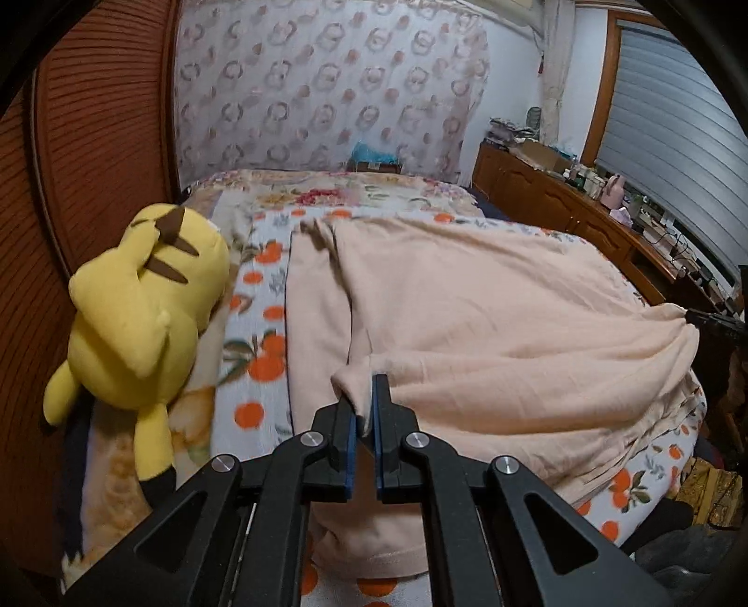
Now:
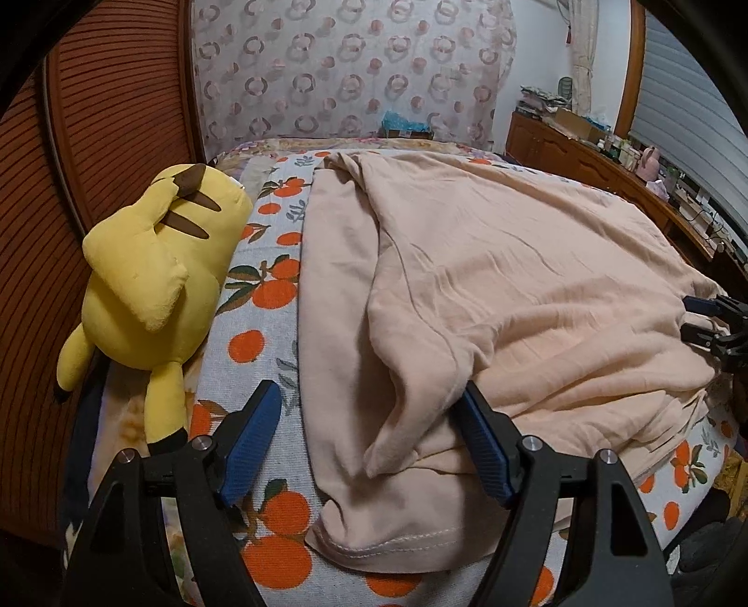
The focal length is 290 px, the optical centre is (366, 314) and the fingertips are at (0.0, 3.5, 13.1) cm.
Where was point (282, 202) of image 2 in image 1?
[264, 271]
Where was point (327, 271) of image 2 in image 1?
[309, 349]
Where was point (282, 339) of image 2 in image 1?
[278, 409]
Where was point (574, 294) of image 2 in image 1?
[520, 355]
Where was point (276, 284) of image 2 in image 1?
[267, 359]
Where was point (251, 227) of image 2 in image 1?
[238, 298]
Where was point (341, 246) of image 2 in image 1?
[320, 324]
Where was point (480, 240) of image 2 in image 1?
[438, 313]
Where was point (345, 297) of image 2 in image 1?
[326, 375]
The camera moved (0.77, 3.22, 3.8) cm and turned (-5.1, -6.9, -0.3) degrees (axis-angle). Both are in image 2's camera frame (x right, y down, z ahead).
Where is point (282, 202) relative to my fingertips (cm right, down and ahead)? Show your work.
Match in image 1: (264, 271)
Lens distortion: too large to triangulate
Depth: about 23.5 cm
Right of the camera: about -7.4 cm
Down from the camera: about -9.8 cm
From the fingertips = (right, down, depth) - fingertips = (-7.4, -9.8, 23.5) - (0.0, 3.5, 13.1) = (-7.4, -13.3, 10.4) cm
If I closed now, would that point be between the fingertips? no
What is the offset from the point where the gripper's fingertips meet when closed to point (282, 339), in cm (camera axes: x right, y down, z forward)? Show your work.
Match in image 1: (278, 409)
Lens distortion: too large to triangulate
Depth: about 14.3 cm
Right of the camera: about -4.3 cm
Down from the camera: about 1.3 cm
From the fingertips = (right, down, depth) - fingertips = (-4.3, 1.3, 14.3) - (0.0, 3.5, 13.1) = (-4.3, -2.2, 1.2) cm
If I closed now, would that point be between the fingertips? no
